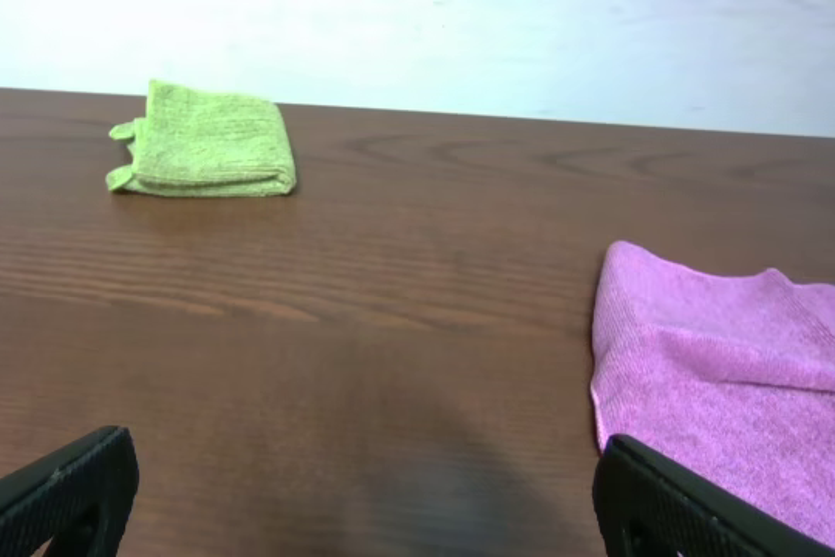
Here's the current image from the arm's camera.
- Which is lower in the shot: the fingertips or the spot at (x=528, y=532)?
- In the shot, the spot at (x=528, y=532) appears lower than the fingertips.
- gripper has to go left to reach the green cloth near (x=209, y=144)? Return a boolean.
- true
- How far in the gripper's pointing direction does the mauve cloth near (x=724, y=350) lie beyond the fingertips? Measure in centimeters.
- It's 18.9 cm.
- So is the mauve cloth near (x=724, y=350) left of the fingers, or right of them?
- Pretty sure it's right.
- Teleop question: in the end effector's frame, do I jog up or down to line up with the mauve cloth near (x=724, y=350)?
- Move down.
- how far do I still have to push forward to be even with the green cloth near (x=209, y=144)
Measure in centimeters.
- 36.9 cm in the pointing direction.
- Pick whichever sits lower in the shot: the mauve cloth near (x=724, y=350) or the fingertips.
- The fingertips are lower in the shot.
